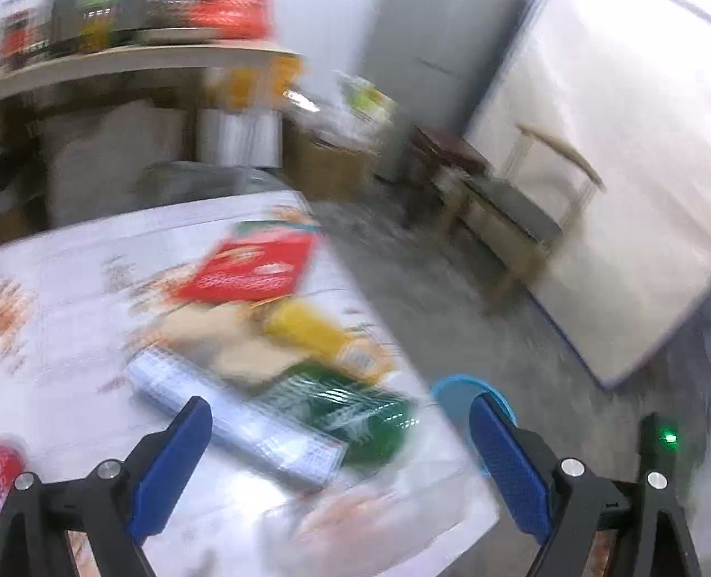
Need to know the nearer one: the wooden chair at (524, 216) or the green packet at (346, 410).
The green packet
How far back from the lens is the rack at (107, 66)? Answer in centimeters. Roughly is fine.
~42 centimeters
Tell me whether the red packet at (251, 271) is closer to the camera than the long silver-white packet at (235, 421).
No
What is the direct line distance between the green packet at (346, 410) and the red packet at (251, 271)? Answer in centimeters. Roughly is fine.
~21 centimeters
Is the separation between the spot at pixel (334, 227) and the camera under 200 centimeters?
Yes
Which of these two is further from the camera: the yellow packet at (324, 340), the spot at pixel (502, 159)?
The spot at pixel (502, 159)
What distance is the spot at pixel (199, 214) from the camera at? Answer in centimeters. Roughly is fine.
~50 centimeters
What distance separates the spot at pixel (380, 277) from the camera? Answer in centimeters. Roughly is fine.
~128 centimeters
